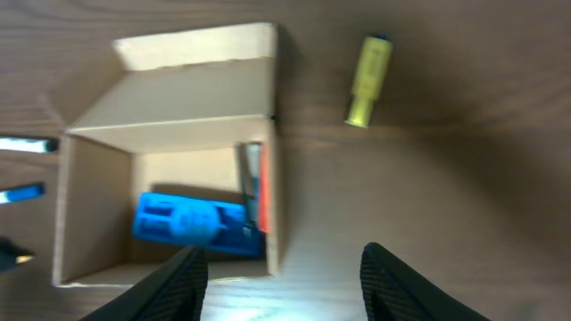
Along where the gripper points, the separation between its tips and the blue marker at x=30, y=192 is 23.0 cm.
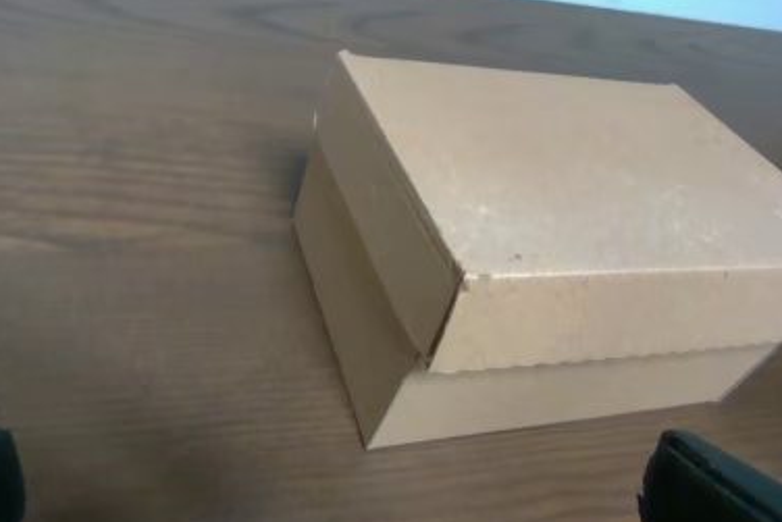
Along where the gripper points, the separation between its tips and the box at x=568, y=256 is 11.9 cm.
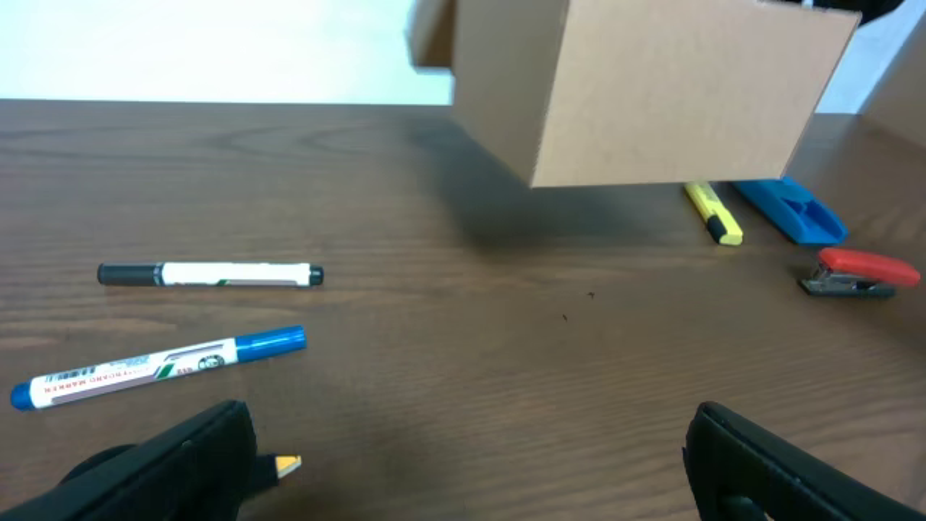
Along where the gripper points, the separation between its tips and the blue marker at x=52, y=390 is 11.1 cm.
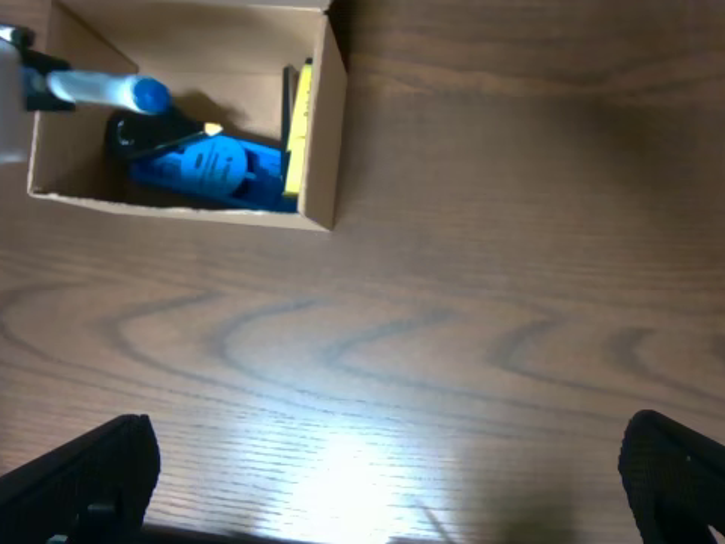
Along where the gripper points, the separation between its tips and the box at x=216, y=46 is 33.9 cm.
